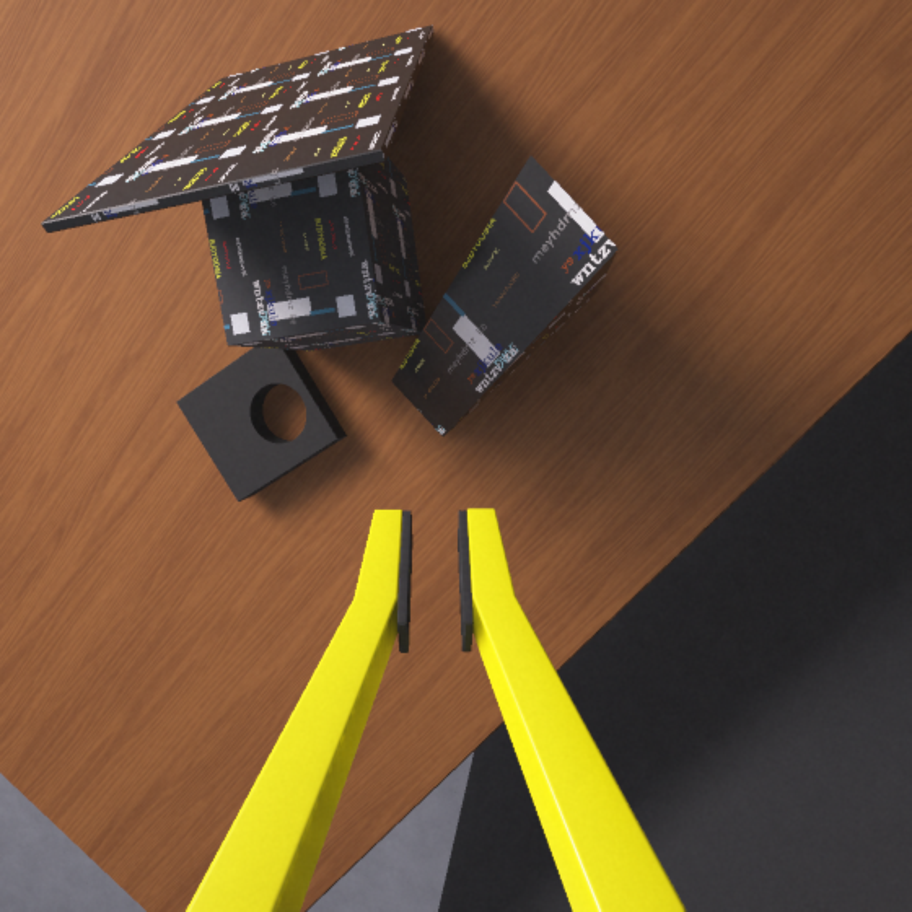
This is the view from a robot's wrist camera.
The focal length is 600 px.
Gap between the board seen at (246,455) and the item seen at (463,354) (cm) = 4.8
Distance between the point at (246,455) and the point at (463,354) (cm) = 17.6
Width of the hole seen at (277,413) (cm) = 4.1
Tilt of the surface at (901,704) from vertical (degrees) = 0
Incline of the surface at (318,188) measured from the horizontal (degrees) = 0
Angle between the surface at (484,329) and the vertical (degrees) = 45
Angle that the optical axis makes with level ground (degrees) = 77
